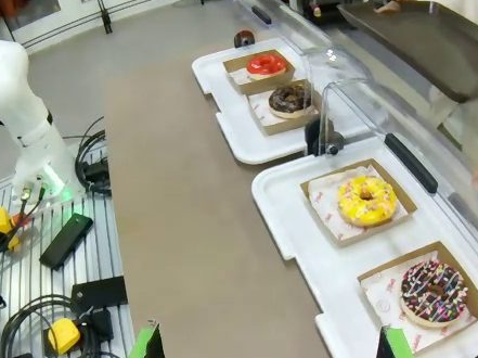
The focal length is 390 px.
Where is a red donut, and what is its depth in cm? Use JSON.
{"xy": [265, 66], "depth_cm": 87.4}
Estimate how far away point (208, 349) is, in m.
0.507
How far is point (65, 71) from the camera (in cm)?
294.5
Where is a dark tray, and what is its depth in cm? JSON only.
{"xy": [472, 65], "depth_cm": 54.8}
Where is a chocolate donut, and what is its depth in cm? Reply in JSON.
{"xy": [433, 288], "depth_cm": 47.8}
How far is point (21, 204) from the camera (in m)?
0.908
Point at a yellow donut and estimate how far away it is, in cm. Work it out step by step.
Position in the image: (365, 196)
Opposite edges: (338, 201), (396, 201)
Apparent span = 396 - 338 = 58 px
Actual span ≈ 9.0 cm
Depth = focal length * actual span / apparent span = 390 * 9.0 / 58 = 60.5 cm
